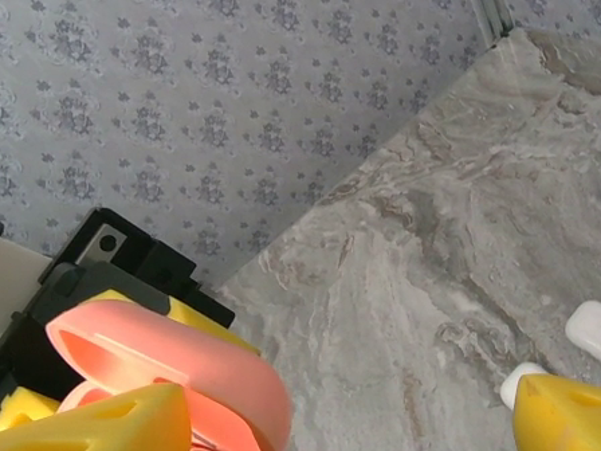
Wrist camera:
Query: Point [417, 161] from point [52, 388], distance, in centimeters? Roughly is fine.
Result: Estimated: 60 cm.
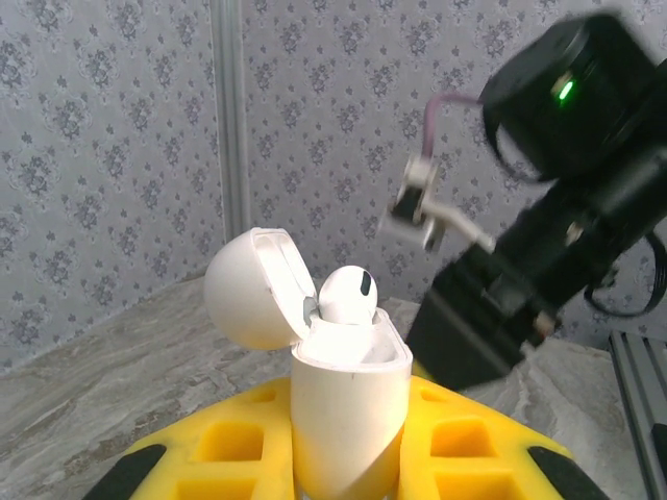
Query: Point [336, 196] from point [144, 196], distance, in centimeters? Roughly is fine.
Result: Estimated: 34 cm.
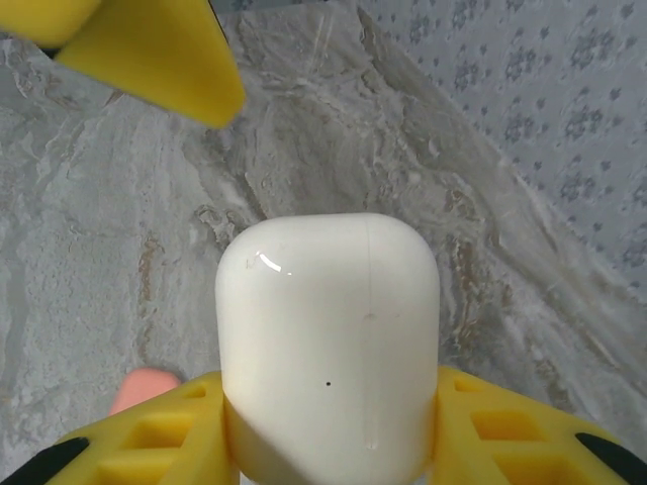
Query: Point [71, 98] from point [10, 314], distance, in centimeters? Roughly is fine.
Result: Estimated: 25 cm.
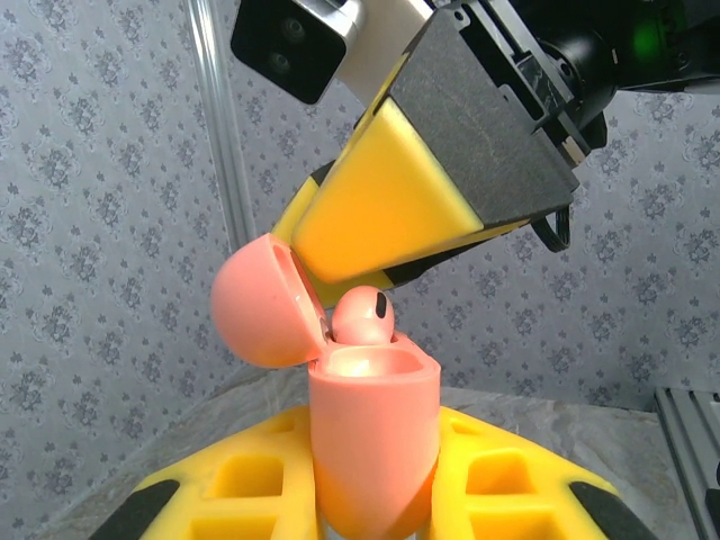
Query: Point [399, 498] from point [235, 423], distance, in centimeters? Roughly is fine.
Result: Estimated: 71 cm.
